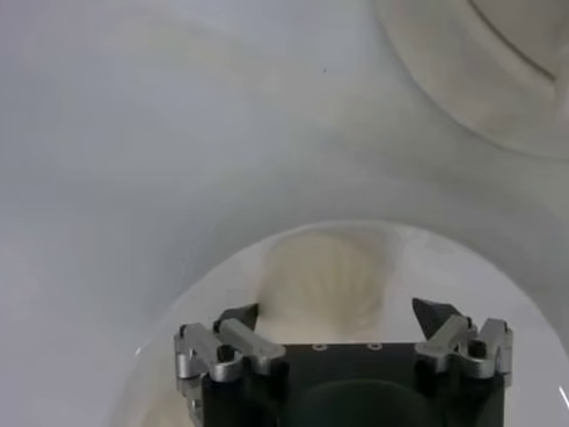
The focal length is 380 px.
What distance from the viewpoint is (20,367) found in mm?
252

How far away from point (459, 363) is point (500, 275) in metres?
0.122

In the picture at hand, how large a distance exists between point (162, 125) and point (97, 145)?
4.4cm

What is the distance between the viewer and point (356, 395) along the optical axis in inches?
4.96

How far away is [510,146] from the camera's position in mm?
264

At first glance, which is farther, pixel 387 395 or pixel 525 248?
pixel 525 248

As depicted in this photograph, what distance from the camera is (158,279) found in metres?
0.258

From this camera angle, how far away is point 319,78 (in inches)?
10.76

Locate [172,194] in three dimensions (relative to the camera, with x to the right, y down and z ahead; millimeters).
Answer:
(-74, -13, 264)

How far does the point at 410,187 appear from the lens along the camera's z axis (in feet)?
0.877

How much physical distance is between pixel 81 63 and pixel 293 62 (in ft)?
0.469

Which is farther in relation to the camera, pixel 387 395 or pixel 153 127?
pixel 153 127

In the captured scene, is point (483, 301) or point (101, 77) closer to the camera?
point (483, 301)

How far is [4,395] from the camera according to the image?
0.822 ft

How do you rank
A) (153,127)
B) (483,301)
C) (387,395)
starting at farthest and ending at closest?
(153,127) → (483,301) → (387,395)

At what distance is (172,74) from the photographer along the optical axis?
27.1cm

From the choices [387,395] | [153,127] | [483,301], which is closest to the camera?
[387,395]

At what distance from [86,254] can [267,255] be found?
119mm

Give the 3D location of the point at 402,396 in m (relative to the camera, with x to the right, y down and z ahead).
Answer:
(0.040, 0.062, 0.124)

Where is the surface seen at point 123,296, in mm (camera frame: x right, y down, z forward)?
(-104, 54, 257)

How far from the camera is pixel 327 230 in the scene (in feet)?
0.799

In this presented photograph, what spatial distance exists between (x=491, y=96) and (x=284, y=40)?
0.147 metres

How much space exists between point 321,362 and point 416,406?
0.040 metres
